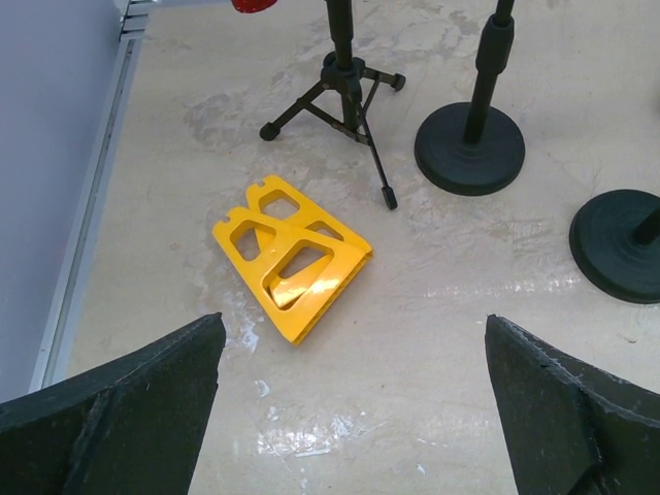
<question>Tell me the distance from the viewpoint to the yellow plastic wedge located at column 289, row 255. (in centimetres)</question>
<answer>38.4</answer>
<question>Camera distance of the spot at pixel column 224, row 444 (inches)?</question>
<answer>13.7</answer>
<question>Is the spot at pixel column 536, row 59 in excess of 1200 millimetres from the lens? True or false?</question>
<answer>False.</answer>
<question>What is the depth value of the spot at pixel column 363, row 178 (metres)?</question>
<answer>0.442</answer>
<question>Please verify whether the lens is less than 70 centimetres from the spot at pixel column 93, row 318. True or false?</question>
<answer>True.</answer>
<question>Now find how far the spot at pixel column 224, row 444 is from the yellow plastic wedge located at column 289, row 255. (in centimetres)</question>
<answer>15.7</answer>
